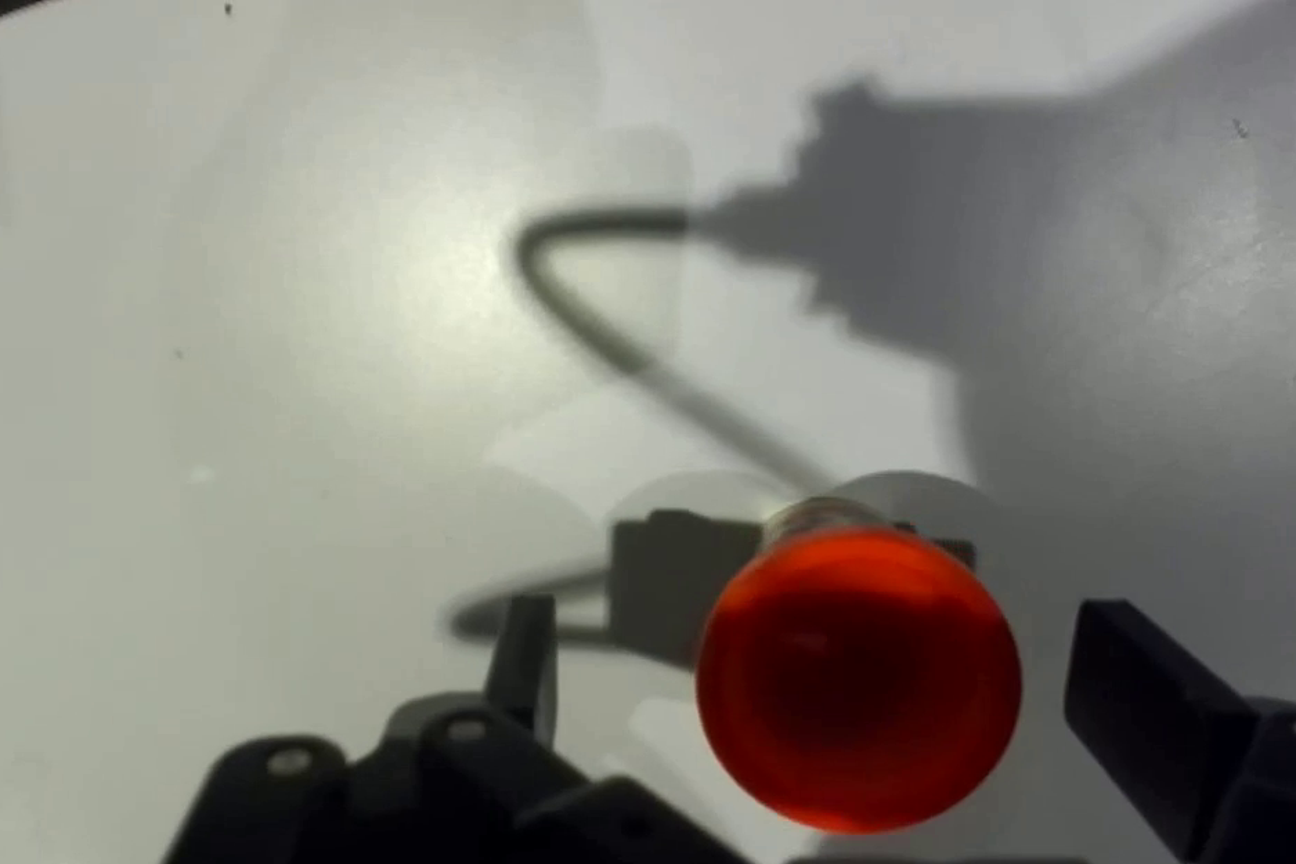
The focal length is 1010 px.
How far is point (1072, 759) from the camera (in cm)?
21.8
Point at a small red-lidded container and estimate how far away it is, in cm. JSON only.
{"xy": [859, 687], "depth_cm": 16.5}
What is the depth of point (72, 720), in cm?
24.2
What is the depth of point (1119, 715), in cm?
14.2
